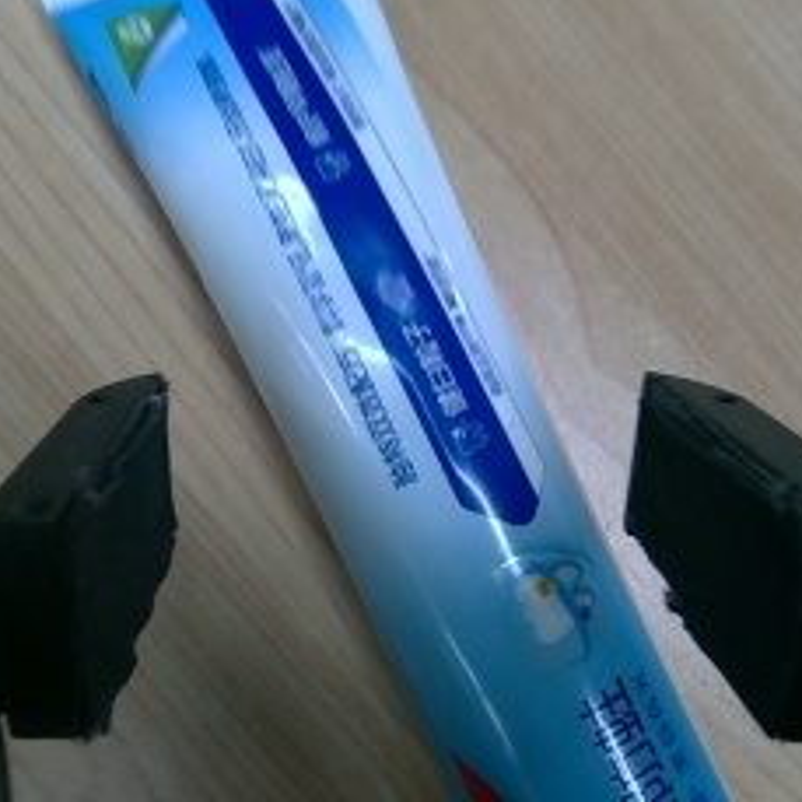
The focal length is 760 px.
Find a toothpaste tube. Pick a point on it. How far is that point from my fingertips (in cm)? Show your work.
Where the fingertips would meet: pixel (395, 425), depth ≈ 11.2 cm
Toothpaste tube: pixel (236, 57), depth ≈ 13.3 cm
Forward = object depth - fingertip depth = 13.3 - 11.2 = 2.1 cm
Right of the fingertips ≈ -2.6 cm
Down from the fingertips ≈ -6.3 cm
Straight-line distance = sqrt(forward^2 + right^2 + down^2) = sqrt(2.1^2 + (-2.6)^2 + (-6.3)^2) = 7.1 cm
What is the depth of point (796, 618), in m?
0.068
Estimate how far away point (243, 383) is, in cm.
14.1
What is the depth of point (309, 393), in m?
0.116
